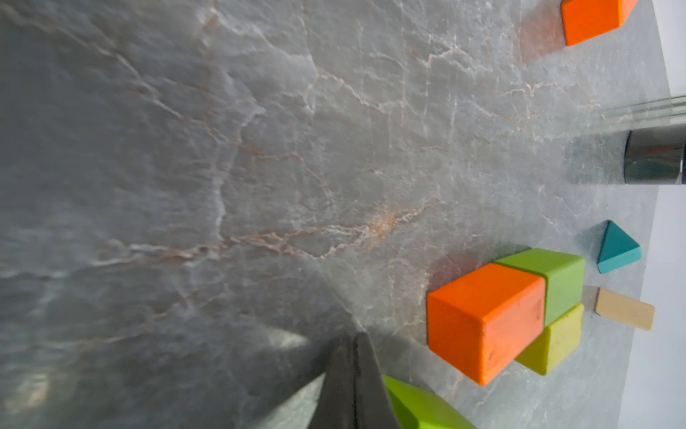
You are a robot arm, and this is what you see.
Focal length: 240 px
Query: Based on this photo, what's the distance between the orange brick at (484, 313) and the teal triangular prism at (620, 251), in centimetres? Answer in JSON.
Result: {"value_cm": 30.3}
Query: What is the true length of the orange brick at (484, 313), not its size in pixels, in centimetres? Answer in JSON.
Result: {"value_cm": 6.3}
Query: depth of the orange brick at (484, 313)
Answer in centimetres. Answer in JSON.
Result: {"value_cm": 10.1}
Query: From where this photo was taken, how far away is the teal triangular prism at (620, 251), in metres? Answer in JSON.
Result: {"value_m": 0.270}
